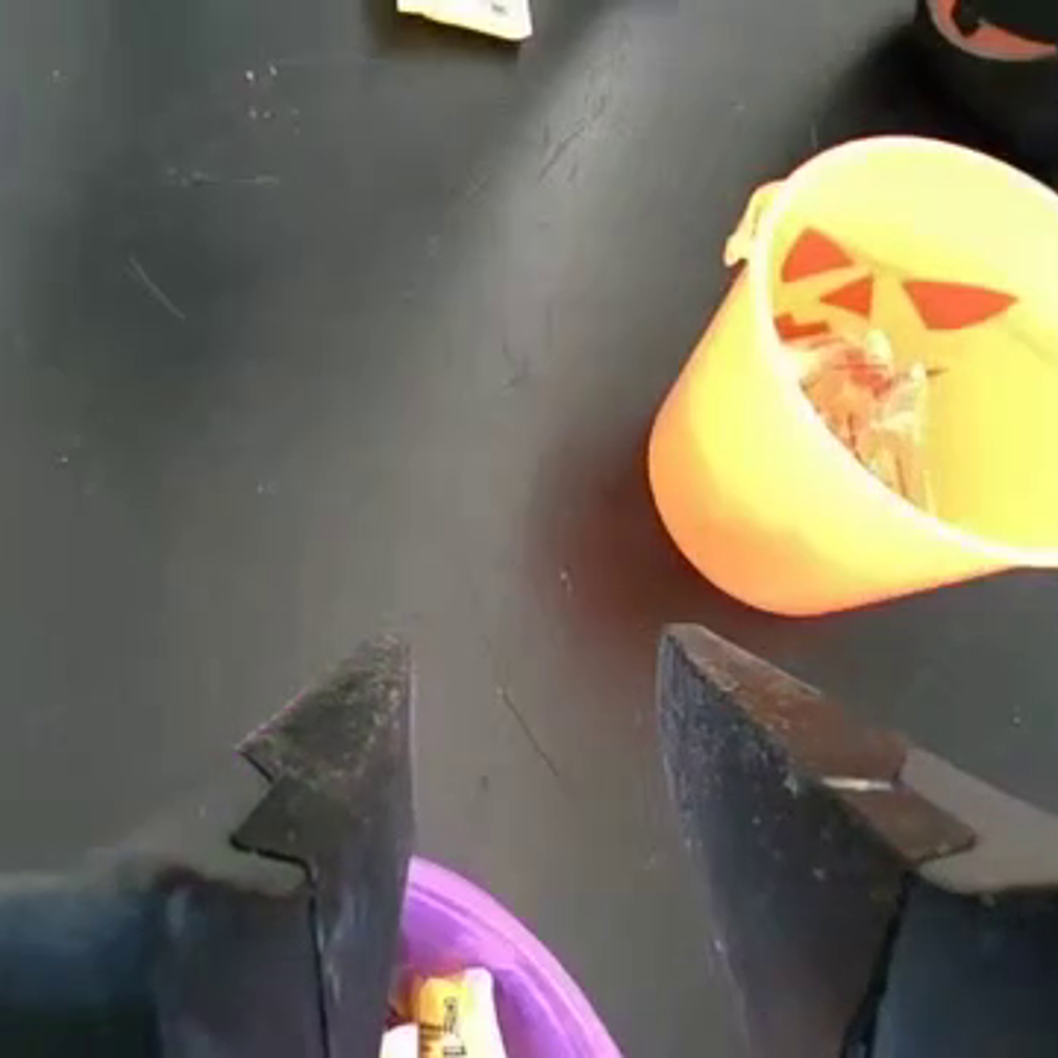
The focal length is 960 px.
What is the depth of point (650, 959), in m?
0.307
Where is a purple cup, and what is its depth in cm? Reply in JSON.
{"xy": [459, 930], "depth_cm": 20.2}
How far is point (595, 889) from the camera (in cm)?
31.1
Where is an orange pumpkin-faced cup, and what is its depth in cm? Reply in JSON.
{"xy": [909, 245], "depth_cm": 33.5}
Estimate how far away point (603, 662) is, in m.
0.340
